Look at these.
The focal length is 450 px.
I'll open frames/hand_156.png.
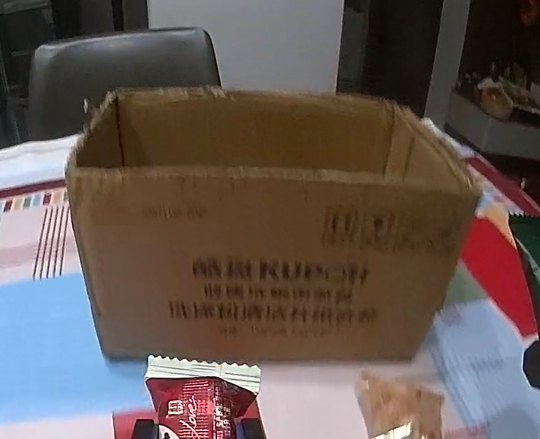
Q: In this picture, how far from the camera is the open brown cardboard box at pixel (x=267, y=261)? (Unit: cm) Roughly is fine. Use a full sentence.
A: The distance from the camera to the open brown cardboard box at pixel (x=267, y=261) comes out to 25 cm.
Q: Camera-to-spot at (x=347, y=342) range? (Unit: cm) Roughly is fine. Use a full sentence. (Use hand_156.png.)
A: The spot at (x=347, y=342) has a depth from the camera of 30 cm.
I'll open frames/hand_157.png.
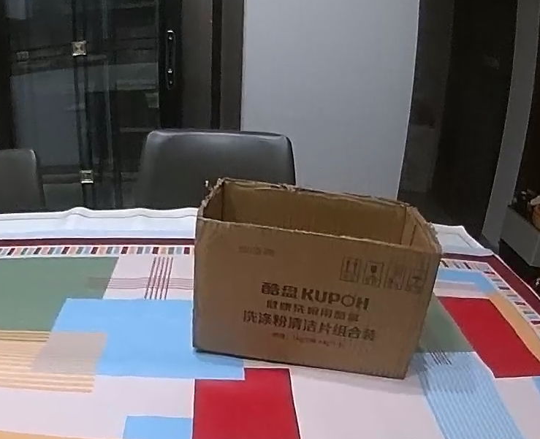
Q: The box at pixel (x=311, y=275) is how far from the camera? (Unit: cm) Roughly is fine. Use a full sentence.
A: The range from the camera to the box at pixel (x=311, y=275) is 41 cm.
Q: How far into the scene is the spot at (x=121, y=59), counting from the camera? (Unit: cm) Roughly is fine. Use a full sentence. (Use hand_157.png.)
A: The z-distance from the camera to the spot at (x=121, y=59) is 152 cm.
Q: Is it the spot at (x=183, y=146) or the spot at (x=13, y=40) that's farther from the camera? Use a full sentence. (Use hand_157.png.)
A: Comparing how far the spot at (x=183, y=146) and the spot at (x=13, y=40) are from the camera, the farther is the spot at (x=13, y=40).
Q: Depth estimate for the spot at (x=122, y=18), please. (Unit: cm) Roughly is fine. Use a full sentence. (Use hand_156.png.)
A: The depth of the spot at (x=122, y=18) is 121 cm.
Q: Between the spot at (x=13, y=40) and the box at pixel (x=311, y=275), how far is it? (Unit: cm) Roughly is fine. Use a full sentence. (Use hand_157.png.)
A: Between the box at pixel (x=311, y=275) and the spot at (x=13, y=40), the distance is 161 cm.
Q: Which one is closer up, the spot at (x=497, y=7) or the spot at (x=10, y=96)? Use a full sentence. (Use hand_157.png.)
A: The spot at (x=497, y=7) and the spot at (x=10, y=96) differ in depth, and the closer of them is the spot at (x=10, y=96).
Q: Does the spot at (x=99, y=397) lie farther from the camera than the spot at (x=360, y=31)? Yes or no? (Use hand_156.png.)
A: No.
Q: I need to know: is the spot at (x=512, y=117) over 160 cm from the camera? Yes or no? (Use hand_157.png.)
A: Yes.
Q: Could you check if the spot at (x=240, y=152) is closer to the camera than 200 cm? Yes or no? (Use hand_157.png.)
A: Yes.
